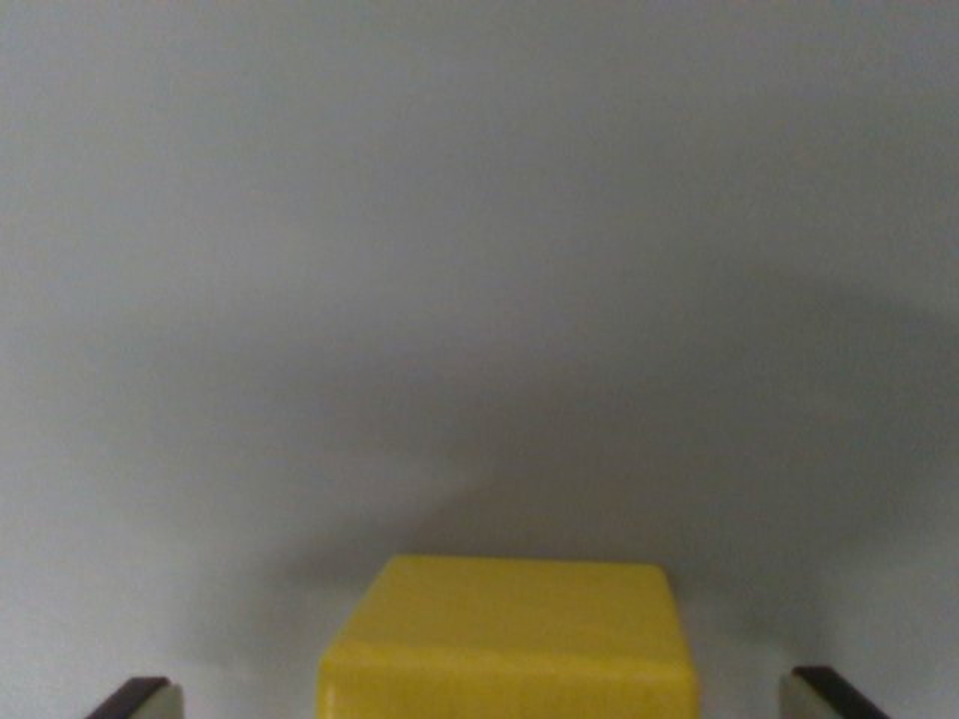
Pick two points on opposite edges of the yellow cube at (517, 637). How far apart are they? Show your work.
Physical size: about 4.3 cm
Opposite edges: (337, 637), (682, 637)
Size in the image = 682 - 337 = 345 px
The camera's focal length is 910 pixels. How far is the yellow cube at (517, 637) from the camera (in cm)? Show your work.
Distance = focal length * physical size / size in the image = 910 * 4.3 / 345 = 11.3 cm
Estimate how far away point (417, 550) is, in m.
0.15
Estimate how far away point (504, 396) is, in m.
0.15
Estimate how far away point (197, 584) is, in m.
0.15
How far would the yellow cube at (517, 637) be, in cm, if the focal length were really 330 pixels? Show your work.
Distance = focal length * physical size / size in the image = 330 * 4.3 / 345 = 4.1 cm
